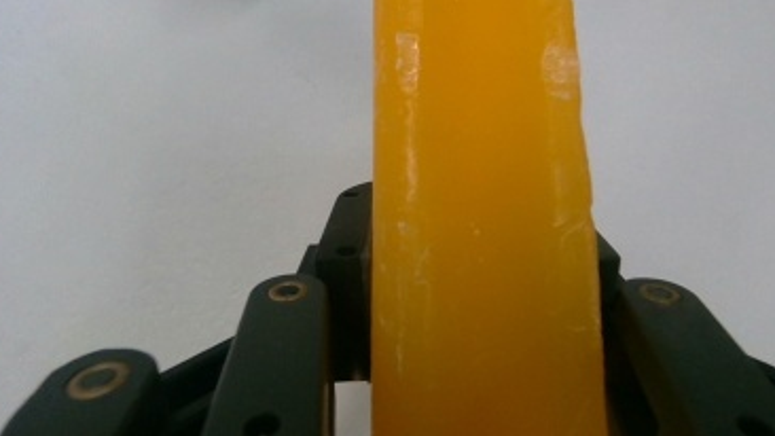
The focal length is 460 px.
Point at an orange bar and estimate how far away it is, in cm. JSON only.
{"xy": [488, 375], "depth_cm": 6.7}
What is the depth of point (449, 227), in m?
0.07
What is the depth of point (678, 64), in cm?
18.3
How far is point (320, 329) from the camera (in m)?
0.07
